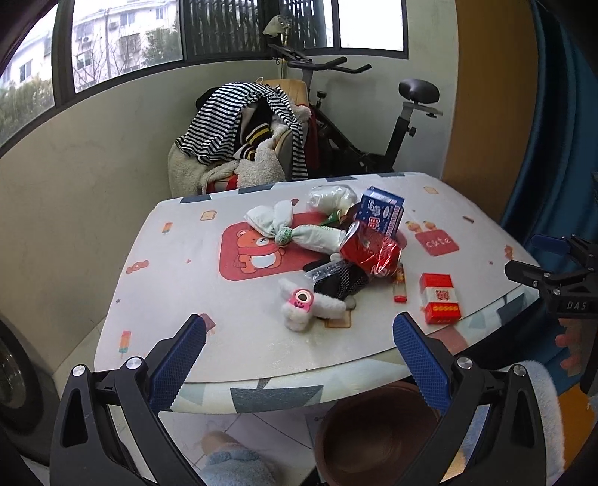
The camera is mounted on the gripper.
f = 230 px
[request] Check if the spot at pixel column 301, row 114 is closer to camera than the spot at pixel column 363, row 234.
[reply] no
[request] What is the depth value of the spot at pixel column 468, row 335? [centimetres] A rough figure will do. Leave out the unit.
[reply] 28
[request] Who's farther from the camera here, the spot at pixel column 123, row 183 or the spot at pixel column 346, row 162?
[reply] spot at pixel column 346, row 162
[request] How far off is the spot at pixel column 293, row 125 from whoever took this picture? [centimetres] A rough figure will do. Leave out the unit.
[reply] 79
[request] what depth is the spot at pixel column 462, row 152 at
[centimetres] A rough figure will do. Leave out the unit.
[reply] 59
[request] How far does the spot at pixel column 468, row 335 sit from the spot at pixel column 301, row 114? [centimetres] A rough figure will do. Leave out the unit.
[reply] 94
